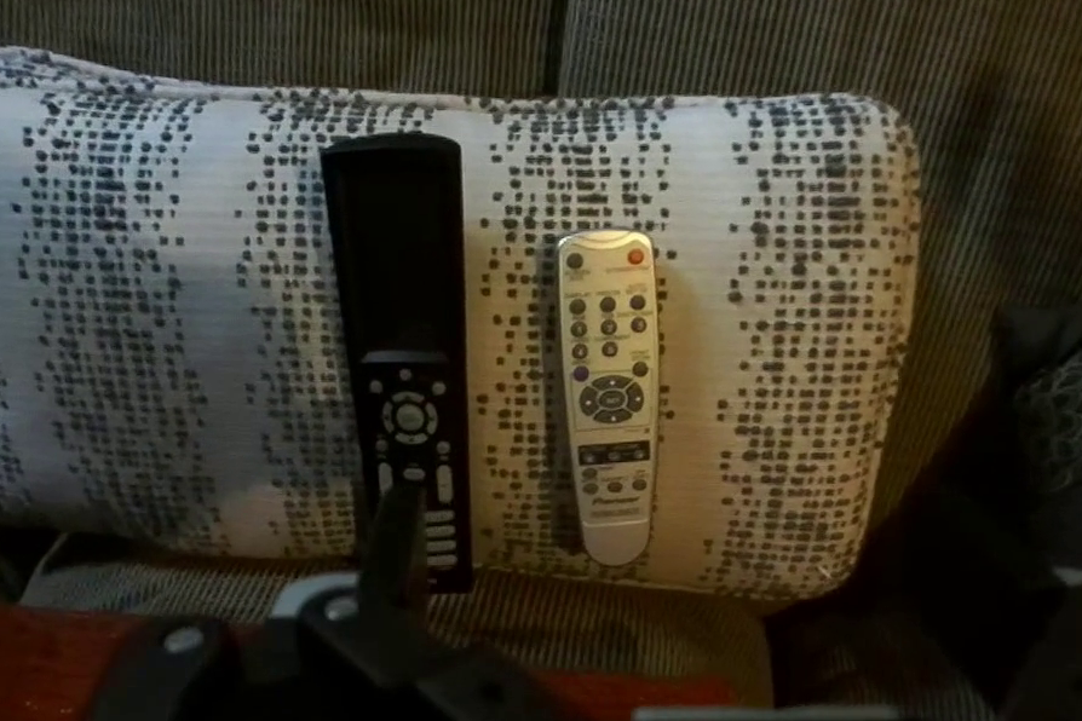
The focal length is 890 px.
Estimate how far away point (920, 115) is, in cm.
52.9
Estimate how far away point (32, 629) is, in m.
0.43
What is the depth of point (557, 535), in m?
0.47
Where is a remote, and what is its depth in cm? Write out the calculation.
Position in the image: (605, 257)
Opposite edges: (604, 230), (619, 563)
Span in the image = sqrt((619 - 604)**2 + (563 - 230)**2) = 333 px
True span ~ 16.4 cm
Distance = focal length * true span / span in the image = 890 * 16.4 / 333 = 43.8 cm
